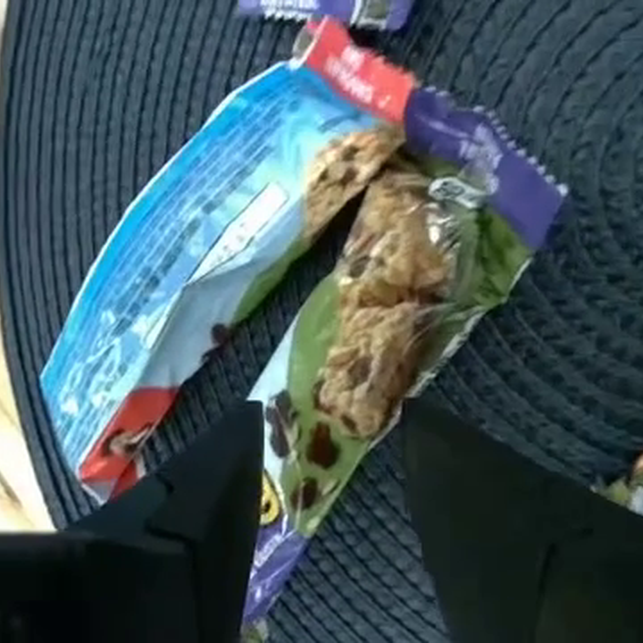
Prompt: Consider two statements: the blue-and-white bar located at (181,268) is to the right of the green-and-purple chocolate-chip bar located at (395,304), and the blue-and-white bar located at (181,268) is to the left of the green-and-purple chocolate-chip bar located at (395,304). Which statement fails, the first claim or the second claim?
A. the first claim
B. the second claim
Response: A.

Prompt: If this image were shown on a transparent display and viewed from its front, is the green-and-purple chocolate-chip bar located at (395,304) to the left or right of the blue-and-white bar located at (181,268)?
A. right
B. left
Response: A.

